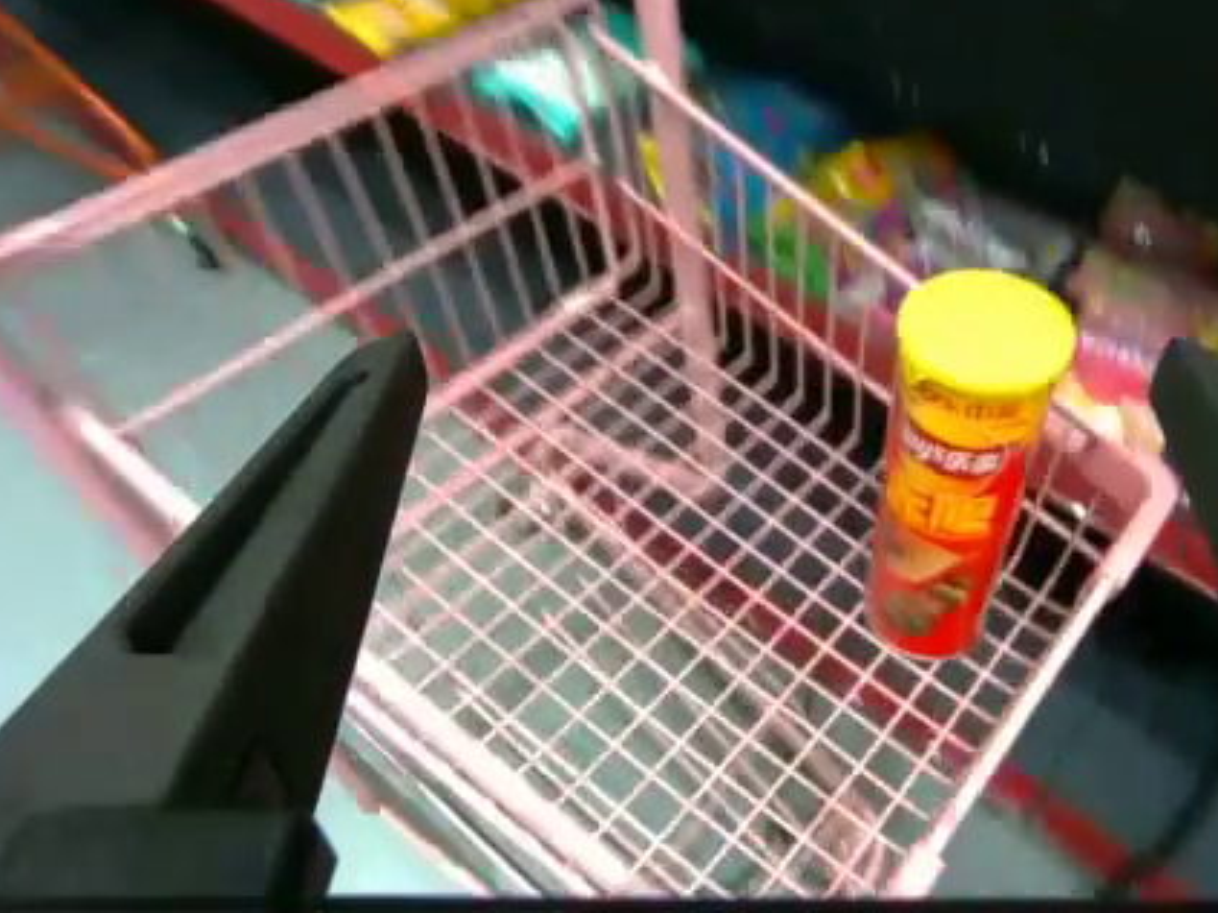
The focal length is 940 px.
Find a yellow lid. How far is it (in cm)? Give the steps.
Position in the image: (986, 324)
Edge pixels: (899, 311), (1073, 355)
Span in the image = √((1073 - 899)² + (355 - 311)²) = 179 px
Actual span ≈ 6.7 cm
Depth = focal length × actual span / span in the image = 940 × 6.7 / 179 = 35.2 cm
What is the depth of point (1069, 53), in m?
0.82
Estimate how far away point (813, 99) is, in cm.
95.8
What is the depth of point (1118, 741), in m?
0.98
